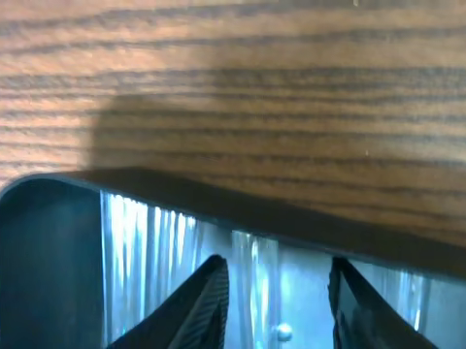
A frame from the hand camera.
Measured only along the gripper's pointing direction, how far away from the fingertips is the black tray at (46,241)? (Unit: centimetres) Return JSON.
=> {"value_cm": 1.0}
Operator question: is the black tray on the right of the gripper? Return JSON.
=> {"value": false}
